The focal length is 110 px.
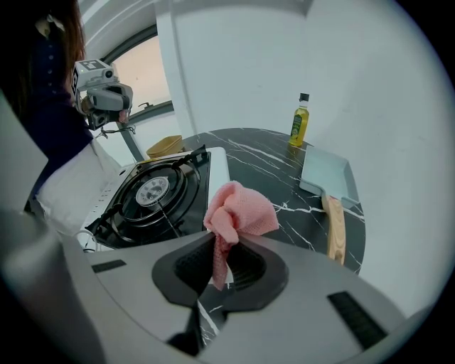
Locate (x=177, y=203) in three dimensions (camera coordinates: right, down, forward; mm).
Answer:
(-69, 35, 145)

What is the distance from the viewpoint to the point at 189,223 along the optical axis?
12.1 cm

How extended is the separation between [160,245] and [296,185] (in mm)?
295

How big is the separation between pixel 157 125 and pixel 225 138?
0.99m

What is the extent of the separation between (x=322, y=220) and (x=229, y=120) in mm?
842

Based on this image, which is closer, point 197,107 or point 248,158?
point 248,158

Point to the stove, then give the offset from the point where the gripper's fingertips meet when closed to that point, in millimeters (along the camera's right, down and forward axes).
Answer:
[153, 192], offset (-128, -27, 69)

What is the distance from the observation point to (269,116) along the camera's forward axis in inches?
29.11

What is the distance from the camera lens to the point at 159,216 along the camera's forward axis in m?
0.13

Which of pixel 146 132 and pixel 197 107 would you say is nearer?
pixel 197 107

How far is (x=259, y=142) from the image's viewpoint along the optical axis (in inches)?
17.12

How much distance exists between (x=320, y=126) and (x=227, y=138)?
647 mm

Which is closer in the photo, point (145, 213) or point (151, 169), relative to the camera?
point (145, 213)

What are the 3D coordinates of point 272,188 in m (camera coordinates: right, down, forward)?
(0.114, 0.022, 0.252)

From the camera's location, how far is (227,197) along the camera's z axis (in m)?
0.11

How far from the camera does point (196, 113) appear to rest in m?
0.75

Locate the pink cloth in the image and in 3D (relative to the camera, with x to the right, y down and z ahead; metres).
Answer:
(240, 209), at (0.014, 0.029, 0.101)

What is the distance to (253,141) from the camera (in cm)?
45.0

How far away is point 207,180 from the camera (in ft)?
0.57
